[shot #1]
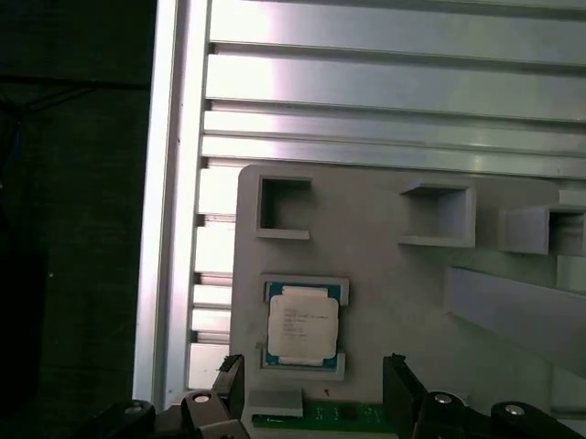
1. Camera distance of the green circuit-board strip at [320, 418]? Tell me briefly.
About 22.2 centimetres.
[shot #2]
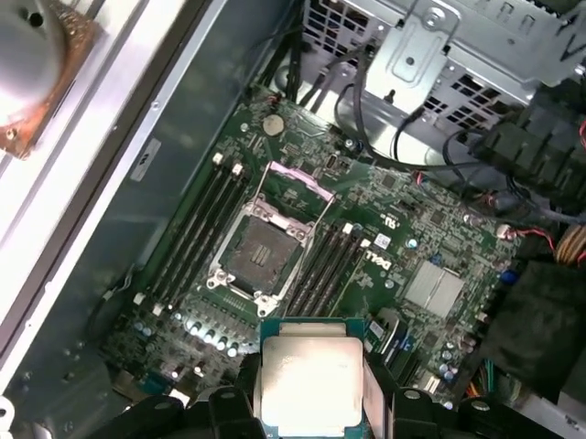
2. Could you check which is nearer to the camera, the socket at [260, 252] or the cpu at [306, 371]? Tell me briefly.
Closer: the cpu
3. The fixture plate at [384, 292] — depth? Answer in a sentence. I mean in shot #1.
That's 24.1 centimetres.
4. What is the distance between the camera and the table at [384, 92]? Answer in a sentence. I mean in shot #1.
I'd say 24.9 centimetres.
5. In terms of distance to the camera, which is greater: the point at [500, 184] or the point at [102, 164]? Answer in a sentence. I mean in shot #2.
The farther one is the point at [500, 184].
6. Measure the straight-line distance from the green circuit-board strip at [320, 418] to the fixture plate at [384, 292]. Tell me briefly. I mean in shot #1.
About 8.8 centimetres.
